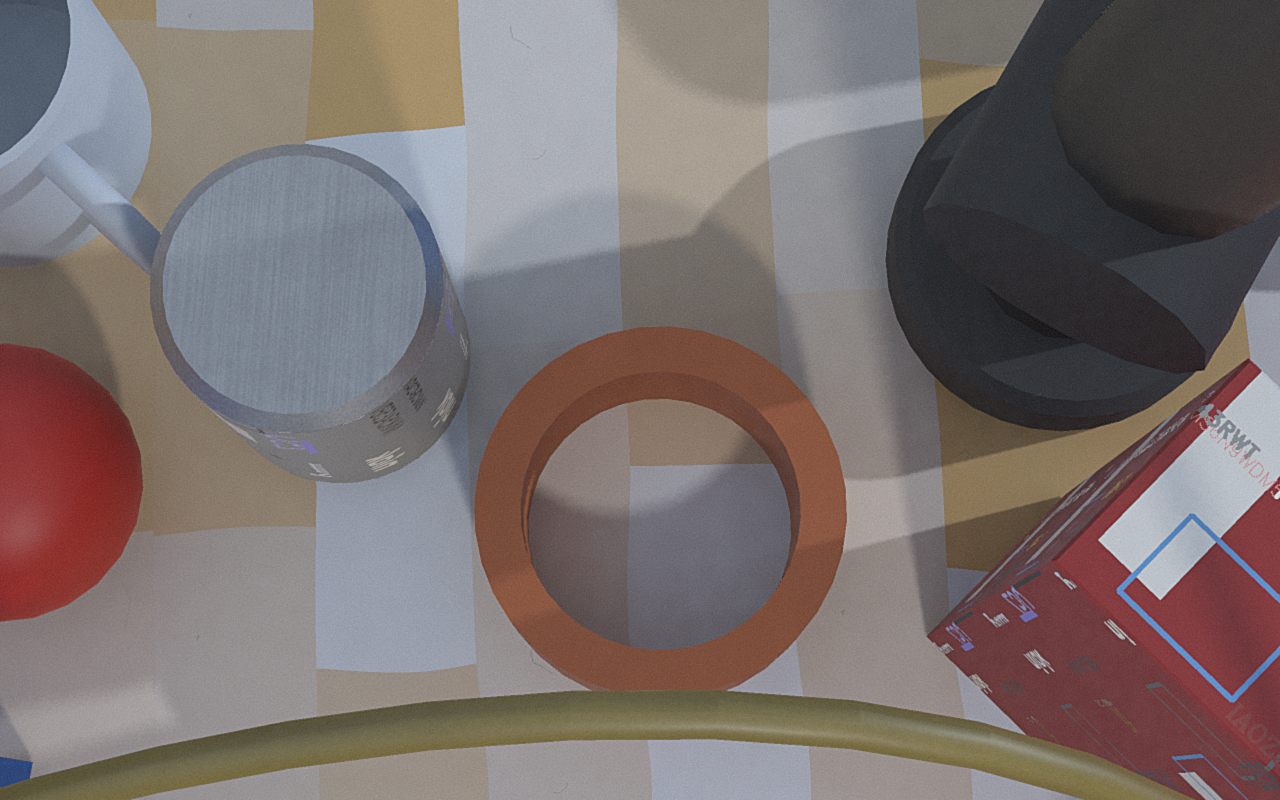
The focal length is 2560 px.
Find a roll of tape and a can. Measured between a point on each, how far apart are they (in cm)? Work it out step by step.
Roll of tape: pixel (678, 378), depth: about 70.9 cm
Can: pixel (312, 312), depth: about 64.0 cm
Offset across the image: about 9.4 cm
Depth offset = 70.9 - 64.0 = 6.9 cm
Distance = sqrt(offset across the image^2 + depth offset^2) = sqrt(9.4^2 + 6.9^2) = 11.7 cm
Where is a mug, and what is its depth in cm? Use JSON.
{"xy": [69, 135], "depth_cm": 68.0}
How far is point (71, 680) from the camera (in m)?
0.735
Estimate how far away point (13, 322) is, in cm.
75.2
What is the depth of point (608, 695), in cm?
35.5
